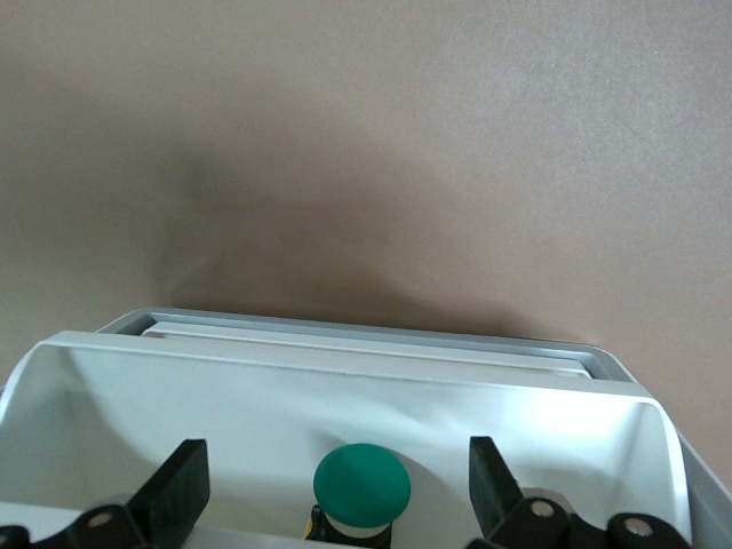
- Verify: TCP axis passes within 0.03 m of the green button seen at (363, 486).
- Yes.
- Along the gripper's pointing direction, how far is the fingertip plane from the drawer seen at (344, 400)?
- 0.6 in.
